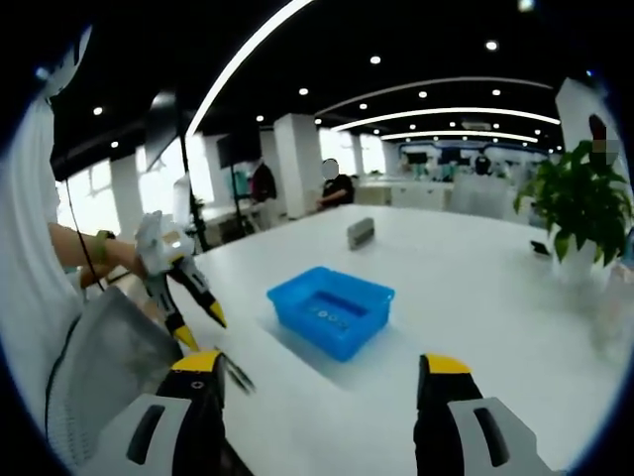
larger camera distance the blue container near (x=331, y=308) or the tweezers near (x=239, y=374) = the blue container
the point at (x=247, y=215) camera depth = 2370 millimeters
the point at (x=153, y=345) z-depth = 238 millimeters
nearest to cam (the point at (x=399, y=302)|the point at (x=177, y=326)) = the point at (x=177, y=326)
